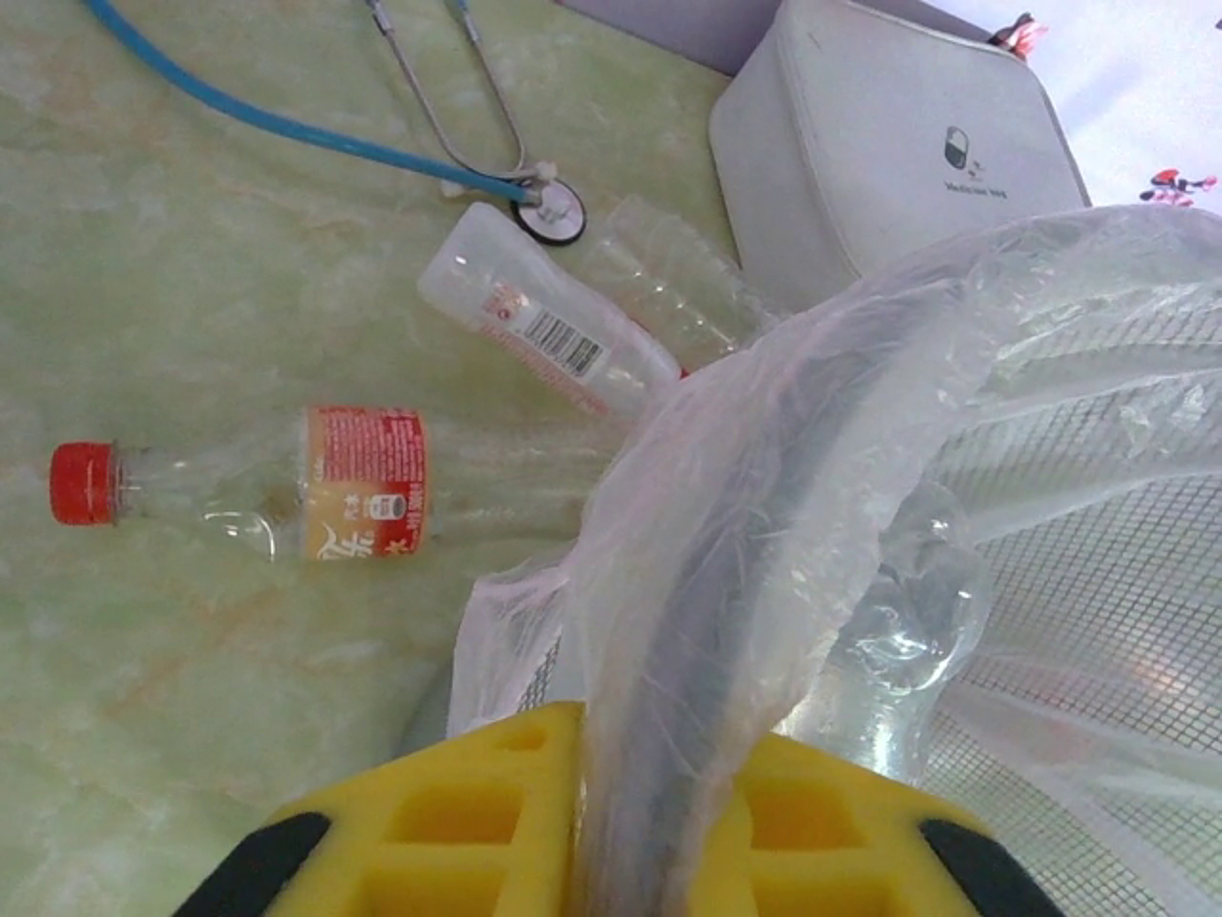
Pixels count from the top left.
Give me the width of the red label seen at (367,472), please. Answer: Something like 4.4 cm.
I need to know which is nearer the camera, the red label seen at (367,472) or the stethoscope seen at (545,205). Answer: The red label, by the look of it.
Between the red label seen at (367,472) and the stethoscope seen at (545,205), what's the distance? Answer: My estimate is 21.4 cm.
